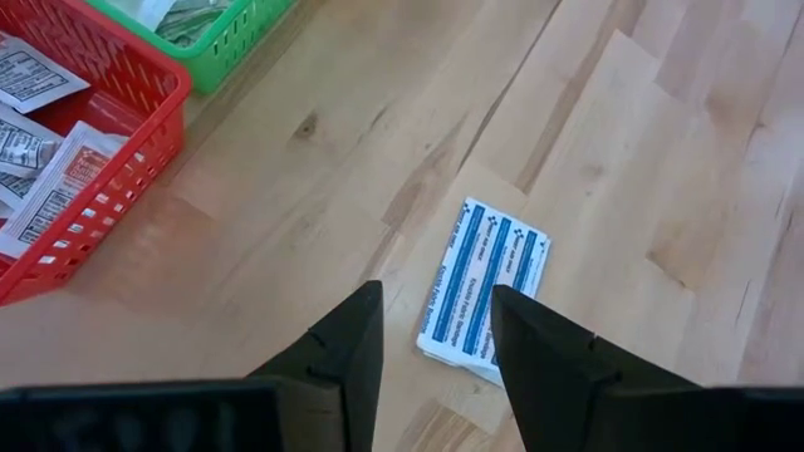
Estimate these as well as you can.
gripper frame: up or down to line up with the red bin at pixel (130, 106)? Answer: Up.
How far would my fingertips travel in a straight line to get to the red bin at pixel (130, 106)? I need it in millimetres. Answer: 187 mm.
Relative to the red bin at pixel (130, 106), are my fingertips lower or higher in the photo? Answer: Lower.
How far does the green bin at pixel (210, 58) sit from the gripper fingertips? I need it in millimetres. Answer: 147 mm.
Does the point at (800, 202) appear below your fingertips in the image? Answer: No.
